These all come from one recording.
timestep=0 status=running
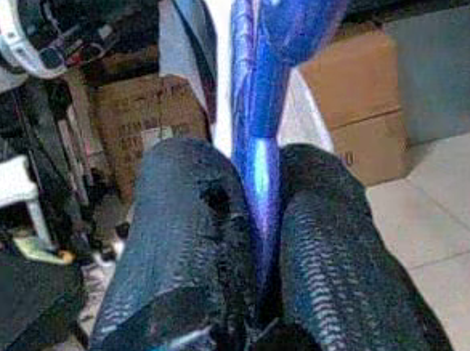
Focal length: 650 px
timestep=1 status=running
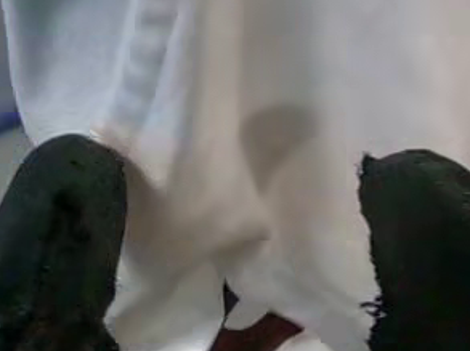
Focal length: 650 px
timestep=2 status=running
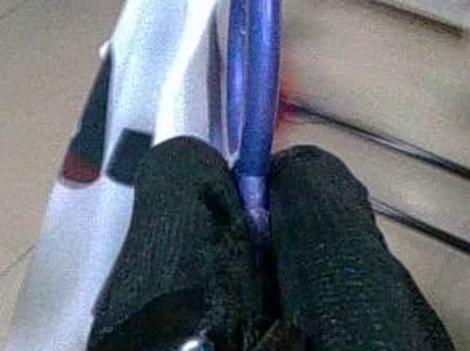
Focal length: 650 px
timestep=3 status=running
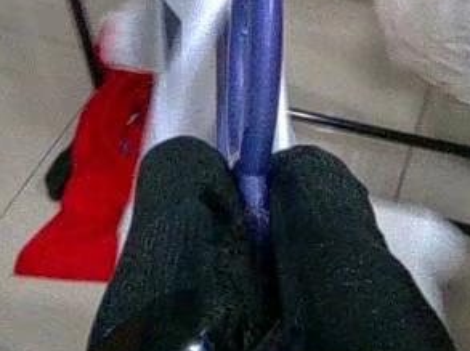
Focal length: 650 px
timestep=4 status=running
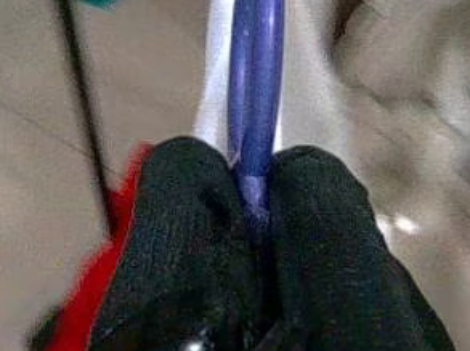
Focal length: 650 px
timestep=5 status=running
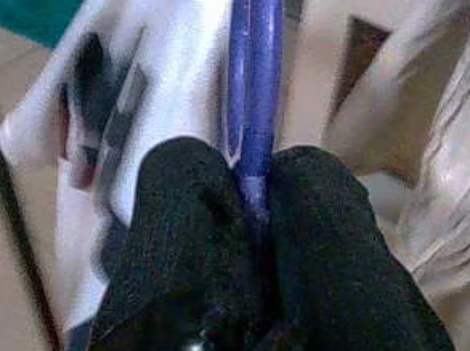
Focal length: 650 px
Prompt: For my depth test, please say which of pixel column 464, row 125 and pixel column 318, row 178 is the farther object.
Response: pixel column 464, row 125

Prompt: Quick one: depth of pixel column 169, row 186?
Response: 7.9cm

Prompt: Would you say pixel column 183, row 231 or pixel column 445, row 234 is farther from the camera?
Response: pixel column 445, row 234

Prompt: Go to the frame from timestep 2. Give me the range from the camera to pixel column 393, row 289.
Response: 6.7cm

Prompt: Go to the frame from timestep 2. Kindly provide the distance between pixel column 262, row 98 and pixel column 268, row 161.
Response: 1.0cm

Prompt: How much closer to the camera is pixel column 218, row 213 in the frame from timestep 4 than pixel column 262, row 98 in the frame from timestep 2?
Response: 2.1cm

